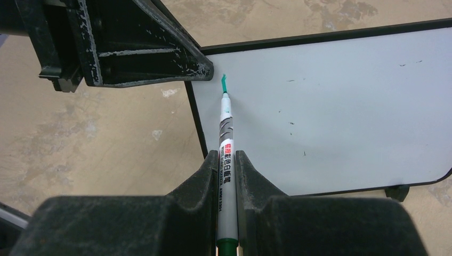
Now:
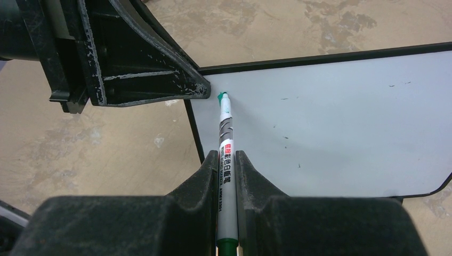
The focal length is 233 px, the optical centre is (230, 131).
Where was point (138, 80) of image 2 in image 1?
[136, 58]
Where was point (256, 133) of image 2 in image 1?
[261, 118]
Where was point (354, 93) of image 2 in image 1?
[363, 73]
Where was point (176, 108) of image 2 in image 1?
[174, 99]
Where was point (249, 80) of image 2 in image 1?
[254, 60]
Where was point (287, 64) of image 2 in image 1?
[294, 42]
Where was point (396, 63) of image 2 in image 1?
[408, 39]
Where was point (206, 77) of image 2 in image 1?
[208, 57]
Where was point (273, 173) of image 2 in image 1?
[277, 162]
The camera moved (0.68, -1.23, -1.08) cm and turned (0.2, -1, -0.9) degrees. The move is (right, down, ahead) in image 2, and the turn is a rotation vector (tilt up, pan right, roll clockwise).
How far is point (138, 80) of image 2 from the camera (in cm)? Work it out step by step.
Same point in image 1: (136, 58)
Lens distortion: small
With the camera's turn undone = (136, 58) rotated by (-0.2, 1, 0.9) degrees = (142, 58)
Disparity in y = 58 − 80 = -22 px
Pixels from centre = 58 − 131 = -73 px
Depth = (focal length × move down − pixels from centre × move ahead) ÷ disparity = (233 × (-1.23) − (-73) × (-1.08)) ÷ (-22) = (-286.59 − 78.84) ÷ (-22) = -365.43 ÷ (-22) = 16.6 cm
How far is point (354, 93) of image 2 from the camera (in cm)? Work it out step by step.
Same point in image 1: (363, 73)
Lens distortion: small
With the camera's turn undone = (363, 73) rotated by (-0.2, 1, 0.9) degrees = (369, 75)
Disparity in y = 75 − 93 = -18 px
Pixels from centre = 75 − 131 = -56 px
Depth = (focal length × move down − pixels from centre × move ahead) ÷ disparity = (233 × (-1.23) − (-56) × (-1.08)) ÷ (-18) = (-286.59 − 60.48) ÷ (-18) = -347.07 ÷ (-18) = 19.3 cm
